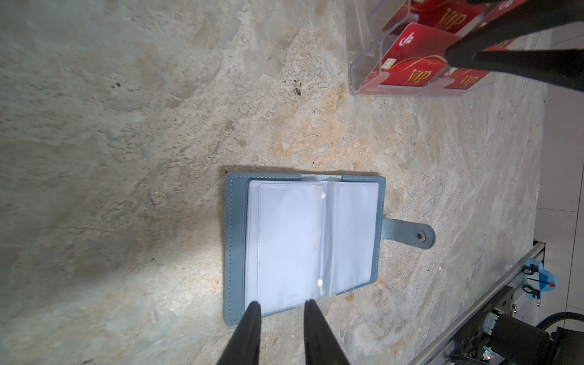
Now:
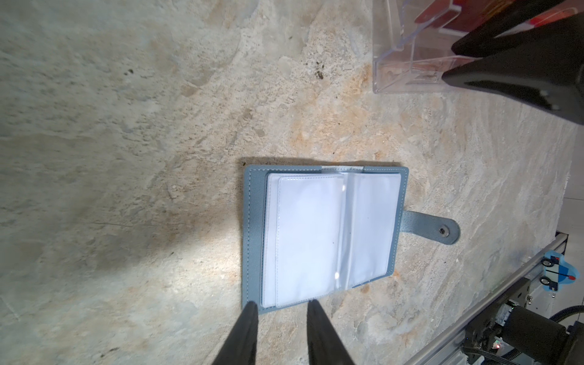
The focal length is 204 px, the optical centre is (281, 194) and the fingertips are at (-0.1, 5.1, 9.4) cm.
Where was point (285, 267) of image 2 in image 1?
[267, 273]
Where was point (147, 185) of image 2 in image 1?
[130, 191]
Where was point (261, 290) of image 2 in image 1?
[243, 298]
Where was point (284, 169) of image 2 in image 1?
[265, 177]
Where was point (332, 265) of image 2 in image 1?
[315, 272]
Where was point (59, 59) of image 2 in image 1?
[49, 72]
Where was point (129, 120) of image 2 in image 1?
[114, 129]
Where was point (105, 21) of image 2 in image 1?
[95, 40]
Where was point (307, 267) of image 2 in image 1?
[290, 273]
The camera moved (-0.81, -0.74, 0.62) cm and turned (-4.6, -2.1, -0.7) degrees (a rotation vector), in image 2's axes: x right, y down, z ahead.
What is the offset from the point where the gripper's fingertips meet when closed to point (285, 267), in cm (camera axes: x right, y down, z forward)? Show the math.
Same point in image 1: (267, 273)
Lens distortion: small
With the camera's turn undone = (267, 273) rotated by (4.6, 2.1, 0.7) degrees = (274, 254)
Parallax in y = 254 - 267 = -13 px
Pixels from centre = 254 - 194 = 60 px
Depth = (focal length * move down - pixels from centre * move ahead) / parallax = (204 * (-0.74) - 60 * 0.62) / (-13) = (-150.96 - 37.2) / (-13) = -188.16 / (-13) = 14.5 cm
Right of the camera: about 0.3 cm
Down from the camera: about 4.8 cm
From the fingertips = (right, down, depth) - fingertips = (0.3, 4.8, 14.5) - (-0.1, 5.1, 9.4) = (0.4, -0.3, 5.1) cm
Between the fingers? no
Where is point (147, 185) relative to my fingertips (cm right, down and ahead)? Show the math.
Same point in image 1: (130, 191)
Lens distortion: small
With the camera's turn undone = (130, 191) rotated by (4.6, 2.1, 0.7) degrees = (141, 173)
Parallax in y = 173 - 185 = -12 px
Pixels from centre = 173 - 194 = -21 px
Depth = (focal length * move down - pixels from centre * move ahead) / parallax = (204 * (-0.74) - (-21) * 0.62) / (-12) = (-150.96 - (-13.02)) / (-12) = -137.94 / (-12) = 11.5 cm
Right of the camera = (x - centre x) * depth / focal length = (147 - 281) * 11.5 / 204 = -7.6 cm
Down from the camera = (y - centre y) * depth / focal length = (185 - 194) * 11.5 / 204 = -0.5 cm
From the fingertips = (right, down, depth) - fingertips = (-7.6, -0.5, 11.5) - (-0.1, 5.1, 9.4) = (-7.5, -5.6, 2.1) cm
Between the fingers? no
